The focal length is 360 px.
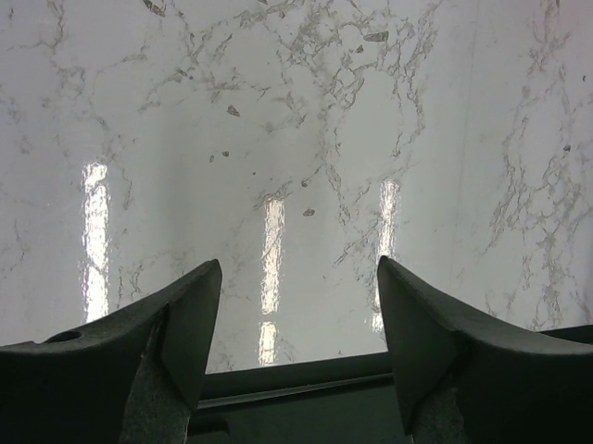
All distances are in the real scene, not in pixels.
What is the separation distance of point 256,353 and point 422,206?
0.210 metres

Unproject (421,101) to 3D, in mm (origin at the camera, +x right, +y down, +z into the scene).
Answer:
(114, -117, 345)

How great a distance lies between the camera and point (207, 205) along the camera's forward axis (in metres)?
0.285

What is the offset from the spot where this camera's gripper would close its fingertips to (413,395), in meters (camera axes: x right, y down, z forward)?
(0.034, 0.031, -0.046)

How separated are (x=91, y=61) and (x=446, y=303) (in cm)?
26.9

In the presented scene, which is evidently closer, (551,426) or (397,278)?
(551,426)

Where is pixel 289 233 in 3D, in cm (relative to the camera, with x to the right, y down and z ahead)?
(-1.0, 0.9, 31.2)

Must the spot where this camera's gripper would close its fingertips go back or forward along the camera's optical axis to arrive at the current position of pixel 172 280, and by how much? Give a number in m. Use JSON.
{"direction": "forward", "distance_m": 0.133}

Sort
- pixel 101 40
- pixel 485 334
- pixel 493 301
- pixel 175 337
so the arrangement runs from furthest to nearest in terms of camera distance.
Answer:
1. pixel 493 301
2. pixel 101 40
3. pixel 175 337
4. pixel 485 334

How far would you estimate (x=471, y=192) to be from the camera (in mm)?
381

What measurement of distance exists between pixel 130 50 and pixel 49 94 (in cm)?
6.1

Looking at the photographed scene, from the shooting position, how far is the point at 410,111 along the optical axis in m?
0.342

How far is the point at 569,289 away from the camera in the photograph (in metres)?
0.462

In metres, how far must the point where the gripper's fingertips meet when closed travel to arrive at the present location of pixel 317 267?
0.179

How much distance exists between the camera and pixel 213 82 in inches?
10.82

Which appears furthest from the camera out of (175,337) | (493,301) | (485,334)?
(493,301)

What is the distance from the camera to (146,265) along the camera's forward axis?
0.898 feet

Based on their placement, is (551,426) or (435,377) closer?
(551,426)

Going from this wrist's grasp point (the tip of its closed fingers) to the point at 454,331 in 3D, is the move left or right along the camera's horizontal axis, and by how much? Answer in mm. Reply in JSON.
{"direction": "right", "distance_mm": 34}

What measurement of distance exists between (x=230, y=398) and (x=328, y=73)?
0.293m

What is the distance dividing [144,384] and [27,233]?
22.7 cm

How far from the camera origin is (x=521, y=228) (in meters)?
0.415

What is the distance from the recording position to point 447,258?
380 millimetres

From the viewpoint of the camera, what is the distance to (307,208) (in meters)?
0.316

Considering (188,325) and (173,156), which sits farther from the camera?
(173,156)

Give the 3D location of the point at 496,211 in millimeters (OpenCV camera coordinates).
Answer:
(215, -13, 398)

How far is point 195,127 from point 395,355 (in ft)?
0.729
